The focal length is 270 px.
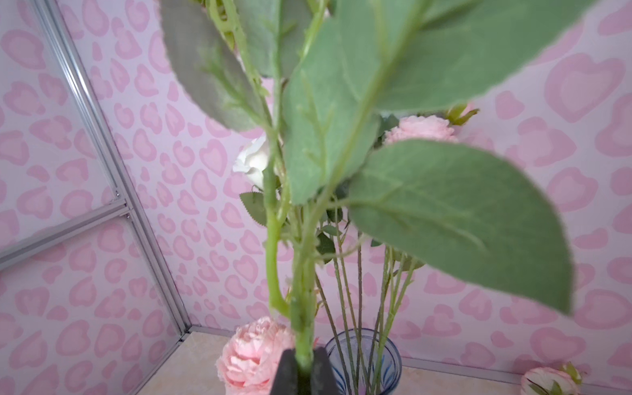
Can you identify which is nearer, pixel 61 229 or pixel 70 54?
pixel 61 229

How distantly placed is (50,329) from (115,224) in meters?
0.246

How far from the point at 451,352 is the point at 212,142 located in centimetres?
64.1

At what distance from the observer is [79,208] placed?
1.982 feet

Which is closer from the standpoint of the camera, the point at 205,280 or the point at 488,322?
the point at 488,322

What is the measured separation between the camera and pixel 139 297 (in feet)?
2.333

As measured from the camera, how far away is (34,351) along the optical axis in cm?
50.8

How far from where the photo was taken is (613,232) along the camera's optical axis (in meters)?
0.403

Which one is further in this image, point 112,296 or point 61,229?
point 112,296

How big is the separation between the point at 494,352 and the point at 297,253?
610mm

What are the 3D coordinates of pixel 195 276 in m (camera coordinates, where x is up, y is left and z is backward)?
(-0.209, 0.342, -0.738)

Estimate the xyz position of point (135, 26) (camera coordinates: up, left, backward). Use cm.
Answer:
(32.4, 36.9, -54.4)

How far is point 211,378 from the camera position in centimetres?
60.6

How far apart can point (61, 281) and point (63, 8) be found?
560mm

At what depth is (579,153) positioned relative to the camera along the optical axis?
1.274 ft

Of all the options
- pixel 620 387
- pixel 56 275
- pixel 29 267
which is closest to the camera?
pixel 620 387

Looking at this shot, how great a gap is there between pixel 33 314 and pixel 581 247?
99.2 cm

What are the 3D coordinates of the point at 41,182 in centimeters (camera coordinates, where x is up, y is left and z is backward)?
(3.1, 58.6, -54.4)

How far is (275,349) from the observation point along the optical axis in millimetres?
193

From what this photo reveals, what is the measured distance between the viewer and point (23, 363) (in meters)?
0.491

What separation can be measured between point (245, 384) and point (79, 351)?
0.664m

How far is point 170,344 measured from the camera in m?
0.783

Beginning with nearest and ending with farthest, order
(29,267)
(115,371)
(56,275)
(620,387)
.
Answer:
(620,387)
(29,267)
(56,275)
(115,371)
